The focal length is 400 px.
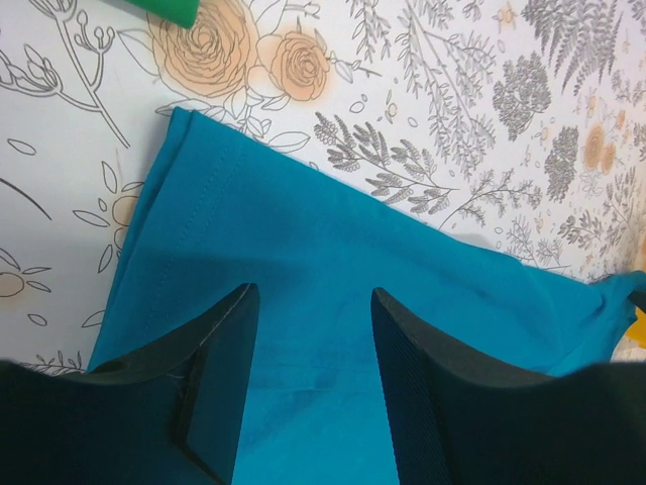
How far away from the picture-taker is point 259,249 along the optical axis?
163 mm

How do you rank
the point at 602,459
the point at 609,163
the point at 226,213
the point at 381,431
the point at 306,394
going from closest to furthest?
1. the point at 602,459
2. the point at 226,213
3. the point at 306,394
4. the point at 381,431
5. the point at 609,163

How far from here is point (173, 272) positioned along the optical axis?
5.67 inches

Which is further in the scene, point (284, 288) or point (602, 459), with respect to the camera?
point (284, 288)

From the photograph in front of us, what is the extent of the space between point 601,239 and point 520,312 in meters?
0.191

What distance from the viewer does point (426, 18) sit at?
0.646ft

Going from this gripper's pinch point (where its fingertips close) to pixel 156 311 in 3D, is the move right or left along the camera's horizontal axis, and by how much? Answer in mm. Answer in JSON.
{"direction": "left", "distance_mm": 57}

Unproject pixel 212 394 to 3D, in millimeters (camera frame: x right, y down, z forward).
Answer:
(-23, 33, 87)

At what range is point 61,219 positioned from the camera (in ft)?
0.405

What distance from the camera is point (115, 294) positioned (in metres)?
0.136

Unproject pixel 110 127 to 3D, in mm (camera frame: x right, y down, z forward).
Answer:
(-66, -38, 126)

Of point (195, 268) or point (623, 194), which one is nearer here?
point (195, 268)

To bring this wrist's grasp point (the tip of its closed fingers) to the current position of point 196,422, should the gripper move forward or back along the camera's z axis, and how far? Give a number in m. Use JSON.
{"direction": "back", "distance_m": 0.074}

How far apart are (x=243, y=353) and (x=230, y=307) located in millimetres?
17

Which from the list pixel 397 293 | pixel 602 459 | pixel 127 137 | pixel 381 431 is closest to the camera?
pixel 602 459

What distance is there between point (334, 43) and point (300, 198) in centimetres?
6.8

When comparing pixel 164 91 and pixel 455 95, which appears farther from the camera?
pixel 455 95

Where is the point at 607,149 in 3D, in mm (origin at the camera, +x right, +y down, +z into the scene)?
(275, -91, 368)

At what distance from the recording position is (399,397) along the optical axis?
3.73 inches

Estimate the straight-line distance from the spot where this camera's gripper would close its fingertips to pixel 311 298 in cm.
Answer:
3.7

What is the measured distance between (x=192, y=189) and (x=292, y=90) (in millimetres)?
59

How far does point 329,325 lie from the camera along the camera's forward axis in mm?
198

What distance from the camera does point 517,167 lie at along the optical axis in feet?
0.915

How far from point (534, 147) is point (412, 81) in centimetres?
14.2

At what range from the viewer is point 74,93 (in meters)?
0.118

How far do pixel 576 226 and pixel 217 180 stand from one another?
35.7cm

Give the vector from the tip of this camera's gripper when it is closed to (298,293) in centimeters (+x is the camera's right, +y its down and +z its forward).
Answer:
(-0.6, 0.4, 3.2)
